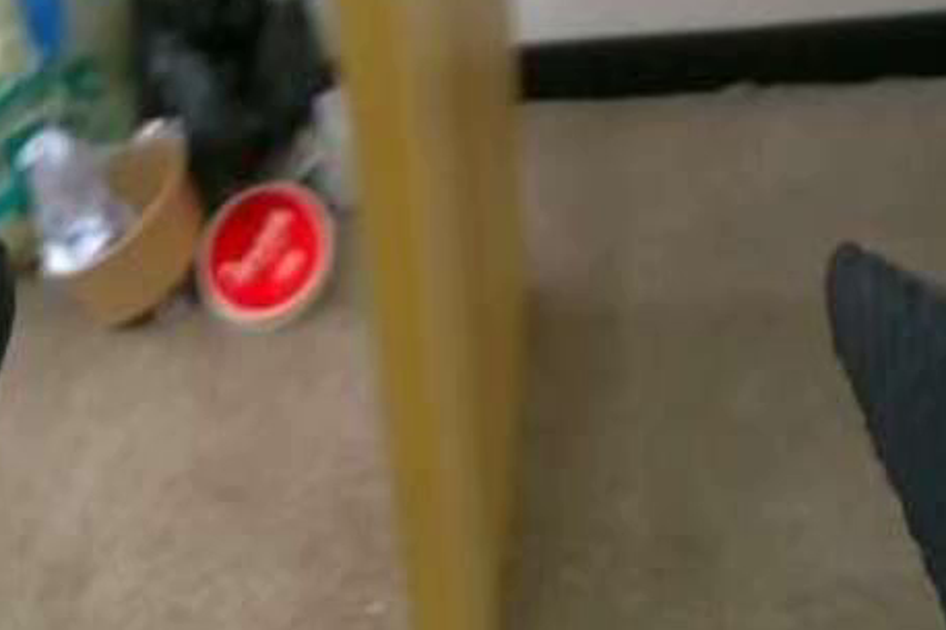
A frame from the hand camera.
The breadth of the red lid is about 4.7 inches.
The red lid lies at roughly 35.2 inches from the camera.
